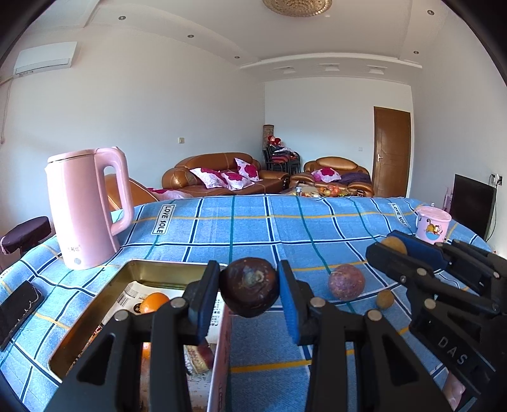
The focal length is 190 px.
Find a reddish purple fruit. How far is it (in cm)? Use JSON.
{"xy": [345, 282], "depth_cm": 20.3}
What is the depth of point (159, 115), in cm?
215.0
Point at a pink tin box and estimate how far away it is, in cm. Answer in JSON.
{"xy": [151, 275], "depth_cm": 24.3}
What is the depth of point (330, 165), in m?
3.50
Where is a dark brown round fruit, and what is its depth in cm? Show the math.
Location: (249, 286)
Edge pixels: (230, 262), (269, 308)
Apparent size = √((269 - 230)² + (308 - 262)²) = 60 px
Physical size ≈ 3.6 cm
Distance from the camera = focal length × physical size / apparent size = 190 × 3.6 / 60 = 11.4 cm
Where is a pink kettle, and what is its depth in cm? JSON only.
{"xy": [89, 206], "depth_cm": 25.9}
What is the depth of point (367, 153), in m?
3.37
